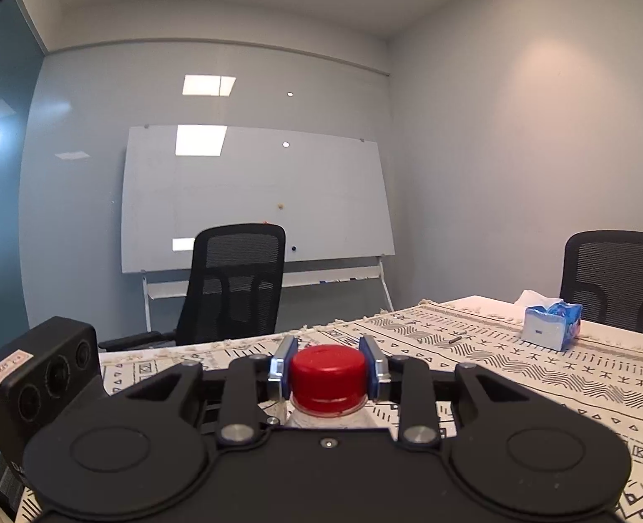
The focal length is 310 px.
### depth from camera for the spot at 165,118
around 158.6 cm

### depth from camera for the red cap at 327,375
around 10.2 cm

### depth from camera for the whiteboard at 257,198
around 174.0 cm

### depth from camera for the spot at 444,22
around 165.5 cm

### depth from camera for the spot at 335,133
around 206.4 cm

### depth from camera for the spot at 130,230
around 141.5 cm

